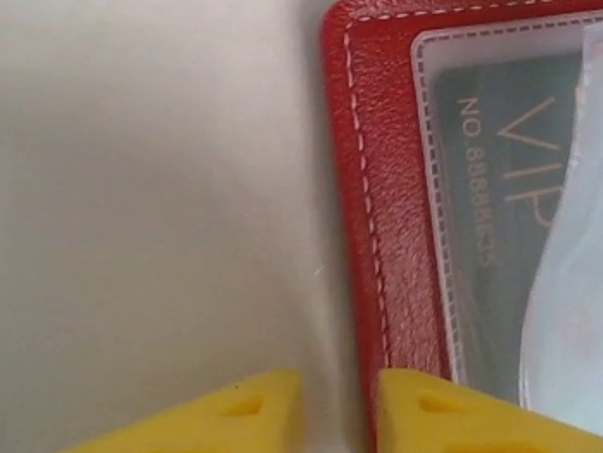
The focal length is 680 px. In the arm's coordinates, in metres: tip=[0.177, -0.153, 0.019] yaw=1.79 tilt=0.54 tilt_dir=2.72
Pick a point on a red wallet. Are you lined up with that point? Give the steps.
Red wallet: at (368, 33)
Where the gripper would land: (322, 383)
Offset right in the picture ≈ 0.006 m
Offset up in the picture ≈ 0.052 m
Picture right, in the arm's axes = (cos(yaw), sin(yaw)) = (cos(1.79), sin(1.79)) = (-0.217, 0.976)
Picture up, in the arm's axes = (-sin(yaw), cos(yaw)) = (-0.976, -0.217)
Move = offset right * picture right + offset up * picture up = 0.006 * (-0.217, 0.976) + 0.052 * (-0.976, -0.217) = (-0.052, -0.005) m
Target = tip + move = (0.177, -0.153) + (-0.052, -0.005) = (0.125, -0.158) m
Distance to move = sqrt((-0.052)^2 + (-0.005)^2) = 0.052 m
Lined up (within 0.02 m)? 0.052 >= 0.02, so no
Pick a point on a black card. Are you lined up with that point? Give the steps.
Black card: at (503, 114)
Where the gripper would land: (322, 383)
Offset right in the picture ≈ 0.028 m
Offset up in the picture ≈ 0.040 m
Picture right, in the arm's axes = (cos(yaw), sin(yaw)) = (cos(1.79), sin(1.79)) = (-0.217, 0.976)
Picture up, in the arm's axes = (-sin(yaw), cos(yaw)) = (-0.976, -0.217)
Move = offset right * picture right + offset up * picture up = 0.028 * (-0.217, 0.976) + 0.040 * (-0.976, -0.217) = (-0.045, 0.019) m
Target = tip + move = (0.177, -0.153) + (-0.045, 0.019) = (0.132, -0.134) m
Distance to move = sqrt((-0.045)^2 + 0.019^2) = 0.049 m
Lined up (within 0.02 m)? 0.049 >= 0.02, so no
